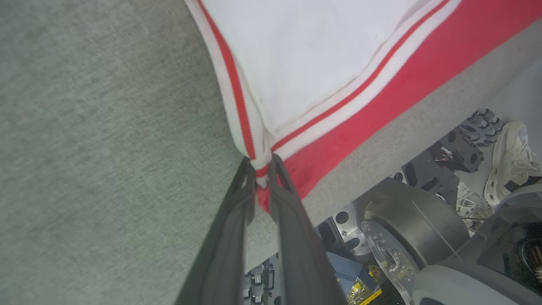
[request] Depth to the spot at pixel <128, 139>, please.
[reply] 9.3 cm
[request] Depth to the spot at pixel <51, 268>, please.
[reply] 10.0 cm
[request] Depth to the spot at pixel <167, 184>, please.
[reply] 10.4 cm
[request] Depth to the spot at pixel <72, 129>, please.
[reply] 8.7 cm
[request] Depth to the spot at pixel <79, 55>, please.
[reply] 8.0 cm
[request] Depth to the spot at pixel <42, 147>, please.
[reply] 8.6 cm
